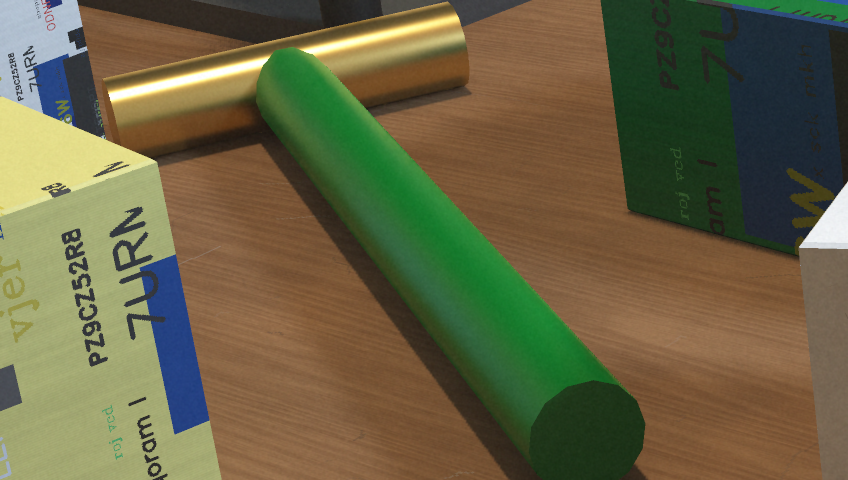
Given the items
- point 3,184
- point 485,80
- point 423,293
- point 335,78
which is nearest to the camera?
point 3,184

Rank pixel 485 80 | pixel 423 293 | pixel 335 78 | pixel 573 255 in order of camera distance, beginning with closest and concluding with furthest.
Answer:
pixel 423 293
pixel 573 255
pixel 335 78
pixel 485 80

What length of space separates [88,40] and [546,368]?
0.42 meters

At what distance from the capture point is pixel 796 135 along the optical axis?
580 mm

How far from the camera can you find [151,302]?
0.50 metres

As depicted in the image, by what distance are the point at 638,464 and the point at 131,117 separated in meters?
0.27

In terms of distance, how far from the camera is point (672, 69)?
0.61m

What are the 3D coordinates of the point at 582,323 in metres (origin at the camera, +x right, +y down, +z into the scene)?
(0.038, 0.020, 0.577)

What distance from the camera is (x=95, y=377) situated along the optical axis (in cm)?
49.8

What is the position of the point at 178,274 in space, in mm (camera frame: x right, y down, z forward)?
(-51, 7, 504)

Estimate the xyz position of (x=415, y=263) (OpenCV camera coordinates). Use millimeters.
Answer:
(-2, 6, 572)

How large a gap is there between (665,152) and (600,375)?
141 mm

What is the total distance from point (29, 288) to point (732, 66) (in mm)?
192

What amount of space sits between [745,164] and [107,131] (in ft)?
0.83

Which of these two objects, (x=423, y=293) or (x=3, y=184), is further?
(x=423, y=293)

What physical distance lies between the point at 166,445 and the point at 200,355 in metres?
0.08

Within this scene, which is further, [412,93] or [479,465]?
[412,93]

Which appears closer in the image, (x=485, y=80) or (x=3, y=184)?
(x=3, y=184)

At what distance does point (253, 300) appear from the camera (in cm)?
62.3

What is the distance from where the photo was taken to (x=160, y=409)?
0.51 m

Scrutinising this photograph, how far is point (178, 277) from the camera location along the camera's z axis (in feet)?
1.65

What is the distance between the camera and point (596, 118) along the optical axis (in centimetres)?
71.5

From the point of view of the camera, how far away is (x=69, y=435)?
0.50 metres
